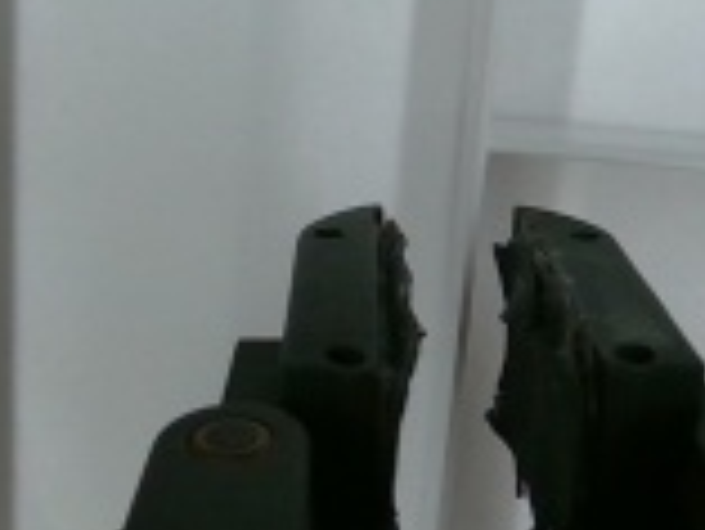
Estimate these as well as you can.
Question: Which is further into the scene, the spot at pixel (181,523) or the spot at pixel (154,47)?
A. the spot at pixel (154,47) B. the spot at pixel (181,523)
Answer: A

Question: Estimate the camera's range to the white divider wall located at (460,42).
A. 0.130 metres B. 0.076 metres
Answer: A

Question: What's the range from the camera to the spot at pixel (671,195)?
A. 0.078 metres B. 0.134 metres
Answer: B

